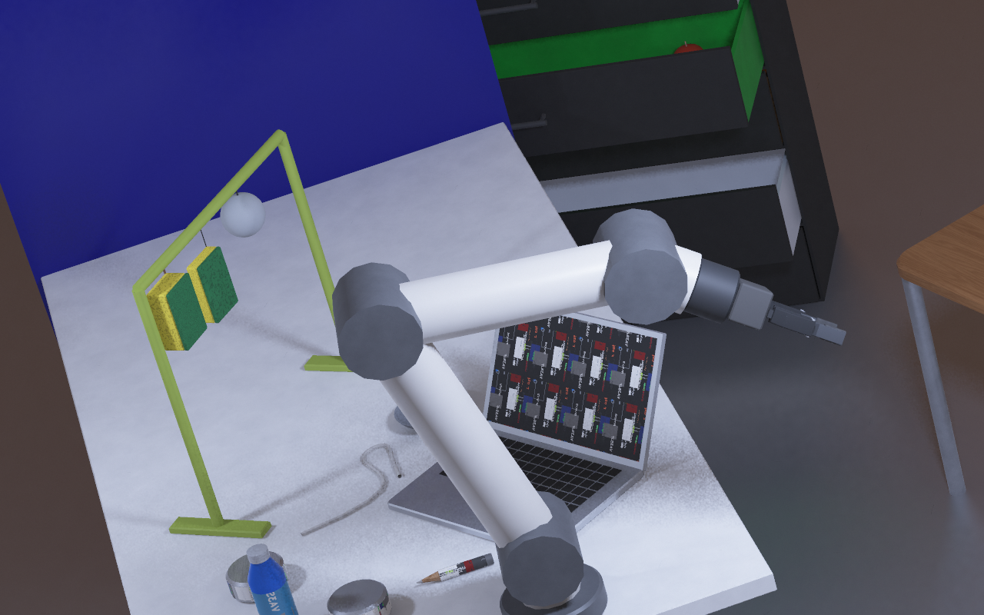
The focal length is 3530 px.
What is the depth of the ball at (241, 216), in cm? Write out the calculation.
Real span ≈ 6.4 cm
Edge pixels: (229, 231), (258, 198)
Span in pixels = √((258 − 229)² + (231 − 198)²) = 44 px
Distance from the camera = focal length × real span ÷ span in pixels = 3530 × 6.4 ÷ 44 = 513.5 cm
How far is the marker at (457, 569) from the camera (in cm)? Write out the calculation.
Real span ≈ 11.0 cm
Edge pixels: (417, 582), (492, 558)
Span in pixels = √((492 − 417)² + (582 − 558)²) = 79 px
Distance from the camera = focal length × real span ÷ span in pixels = 3530 × 11.0 ÷ 79 = 491.5 cm
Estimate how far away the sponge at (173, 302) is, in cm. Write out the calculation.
Real span ≈ 11.1 cm
Edge pixels: (164, 274), (189, 349)
Span in pixels = √((189 − 164)² + (349 − 274)²) = 79 px
Distance from the camera = focal length × real span ÷ span in pixels = 3530 × 11.1 ÷ 79 = 496.0 cm
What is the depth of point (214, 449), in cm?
537.6
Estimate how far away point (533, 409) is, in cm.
514.3
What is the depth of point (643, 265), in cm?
452.2
